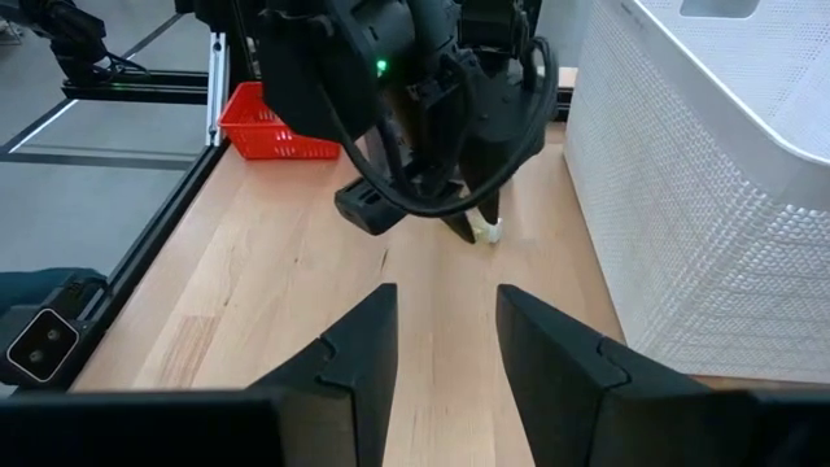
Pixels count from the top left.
required TCP move to reach the big white tub at [700, 156] (centimeters) = right by 15.7; up by 1.2; forward by 14.8
